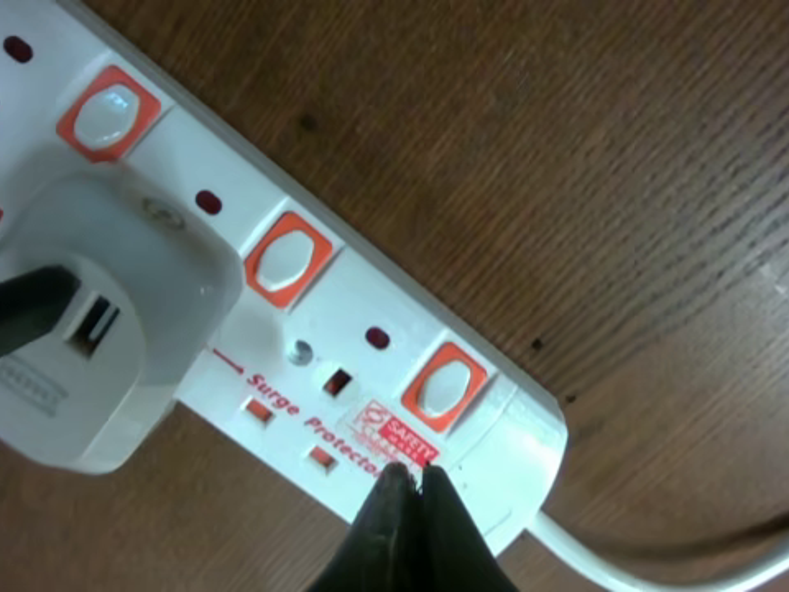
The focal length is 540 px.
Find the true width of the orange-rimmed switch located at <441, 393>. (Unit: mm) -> 16 millimeters
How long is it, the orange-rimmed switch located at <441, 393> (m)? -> 0.022 meters
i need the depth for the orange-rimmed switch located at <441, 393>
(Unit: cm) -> 14.9 centimeters
